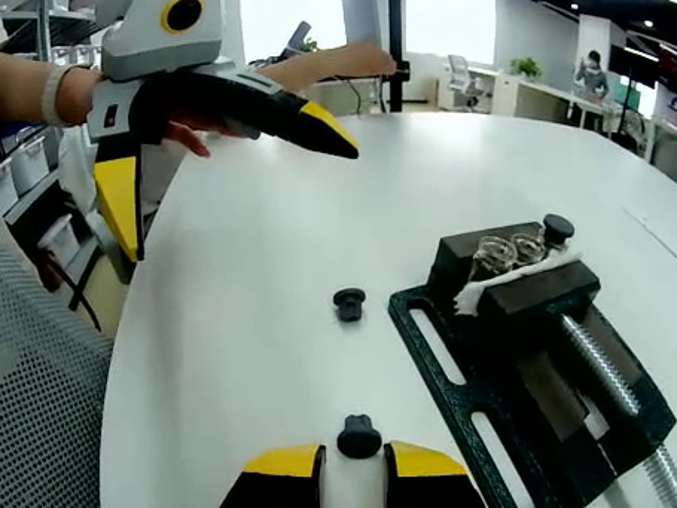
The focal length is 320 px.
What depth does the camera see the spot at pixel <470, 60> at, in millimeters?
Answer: The depth is 3805 mm.
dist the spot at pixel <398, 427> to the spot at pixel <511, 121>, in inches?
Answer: 29.9 in or so.
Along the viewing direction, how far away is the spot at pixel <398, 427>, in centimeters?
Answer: Depth: 12.4 cm.
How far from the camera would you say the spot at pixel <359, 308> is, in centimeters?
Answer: 17.4 cm, roughly.
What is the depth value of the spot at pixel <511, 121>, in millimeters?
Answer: About 634 mm.
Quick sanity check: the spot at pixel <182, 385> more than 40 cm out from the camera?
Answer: No.
